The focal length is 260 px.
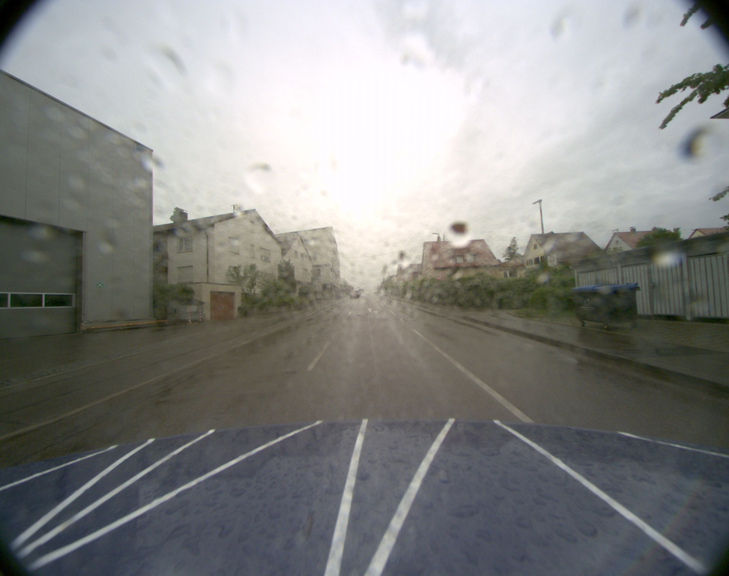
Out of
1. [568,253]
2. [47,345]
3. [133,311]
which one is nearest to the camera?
[47,345]

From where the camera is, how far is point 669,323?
7995mm

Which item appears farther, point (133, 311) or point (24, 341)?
point (133, 311)

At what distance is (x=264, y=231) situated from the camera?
29.1 m

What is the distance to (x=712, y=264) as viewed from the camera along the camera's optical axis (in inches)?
259

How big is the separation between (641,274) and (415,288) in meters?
23.6

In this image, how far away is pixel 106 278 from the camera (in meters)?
13.4

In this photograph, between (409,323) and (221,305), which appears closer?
(409,323)

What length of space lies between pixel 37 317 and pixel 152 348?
8.22 m

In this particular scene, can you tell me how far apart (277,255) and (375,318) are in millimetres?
20883

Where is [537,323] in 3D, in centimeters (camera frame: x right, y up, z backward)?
(672, -128, -1004)

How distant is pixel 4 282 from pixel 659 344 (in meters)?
22.3

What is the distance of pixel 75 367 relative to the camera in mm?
6185

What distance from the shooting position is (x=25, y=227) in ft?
36.5

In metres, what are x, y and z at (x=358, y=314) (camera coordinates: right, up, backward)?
(-0.53, -1.64, -18.20)

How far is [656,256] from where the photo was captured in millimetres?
7796

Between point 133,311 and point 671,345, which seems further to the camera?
point 133,311

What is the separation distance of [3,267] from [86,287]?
2.51 metres

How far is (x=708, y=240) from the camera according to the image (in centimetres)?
643

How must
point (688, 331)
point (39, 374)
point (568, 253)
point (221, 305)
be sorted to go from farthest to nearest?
point (568, 253) > point (221, 305) > point (688, 331) > point (39, 374)

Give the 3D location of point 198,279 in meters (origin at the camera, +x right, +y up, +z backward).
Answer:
(-14.67, 1.03, -22.44)

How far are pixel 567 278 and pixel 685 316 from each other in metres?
12.8

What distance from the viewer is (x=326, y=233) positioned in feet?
187
